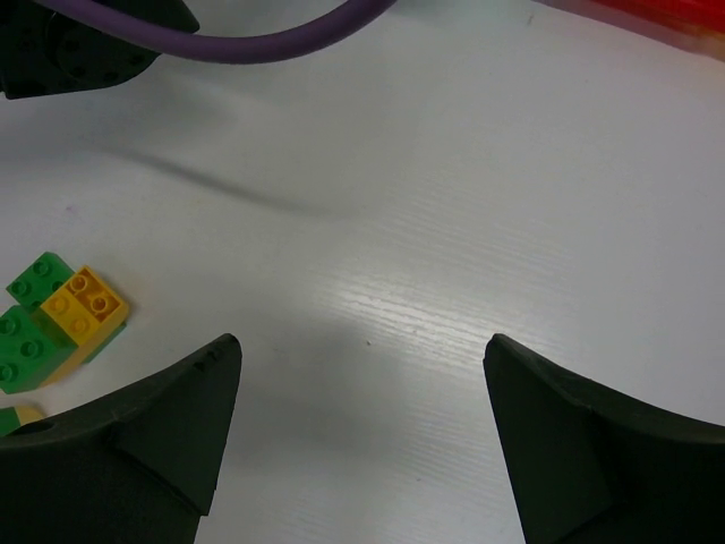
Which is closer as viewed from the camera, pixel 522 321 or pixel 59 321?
pixel 59 321

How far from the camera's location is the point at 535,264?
0.918 ft

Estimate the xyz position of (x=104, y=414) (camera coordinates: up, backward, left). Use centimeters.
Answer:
(-2.6, -8.2, 4.9)

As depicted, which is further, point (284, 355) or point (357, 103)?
point (357, 103)

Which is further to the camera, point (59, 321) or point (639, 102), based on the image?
point (639, 102)

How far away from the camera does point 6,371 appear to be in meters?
0.214

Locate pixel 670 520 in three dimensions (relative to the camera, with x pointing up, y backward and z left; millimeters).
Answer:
(-34, -62, -42)

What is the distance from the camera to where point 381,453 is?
26.2 cm

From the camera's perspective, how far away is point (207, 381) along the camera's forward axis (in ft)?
0.381

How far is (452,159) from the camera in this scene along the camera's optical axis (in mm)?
285

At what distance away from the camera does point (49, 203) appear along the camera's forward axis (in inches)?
10.60

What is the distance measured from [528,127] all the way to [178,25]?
0.213 m

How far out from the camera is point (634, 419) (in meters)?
0.076

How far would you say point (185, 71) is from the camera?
11.16 inches

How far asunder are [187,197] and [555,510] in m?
0.254

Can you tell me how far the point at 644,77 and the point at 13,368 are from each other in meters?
0.410

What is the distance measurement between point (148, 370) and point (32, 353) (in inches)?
2.38

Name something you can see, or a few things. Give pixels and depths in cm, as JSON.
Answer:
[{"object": "table", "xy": [510, 169], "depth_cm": 28.6}]
